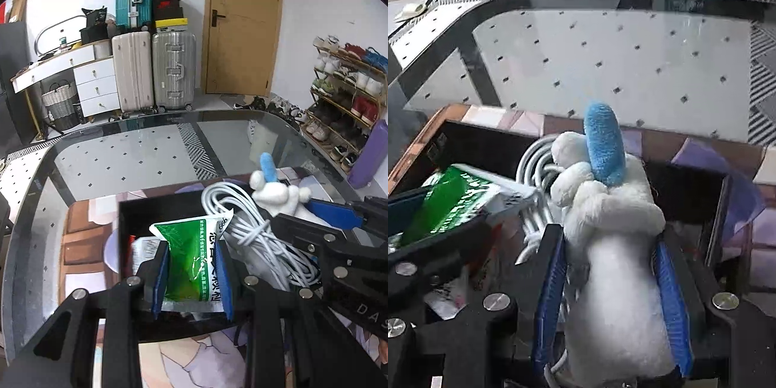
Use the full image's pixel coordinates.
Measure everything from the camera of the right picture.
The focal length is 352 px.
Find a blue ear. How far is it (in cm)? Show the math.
Position in the image: (603, 143)
Edges: (597, 101), (612, 186)
Size in the image = √((612 - 597)² + (186 - 101)²) = 86 px
Real size ≈ 3.2 cm
Depth = focal length × real size / size in the image = 352 × 3.2 / 86 = 13.1 cm
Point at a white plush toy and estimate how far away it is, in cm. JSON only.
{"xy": [616, 269], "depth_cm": 10.3}
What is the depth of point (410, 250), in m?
0.110
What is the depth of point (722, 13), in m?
0.435
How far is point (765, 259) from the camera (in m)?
0.197
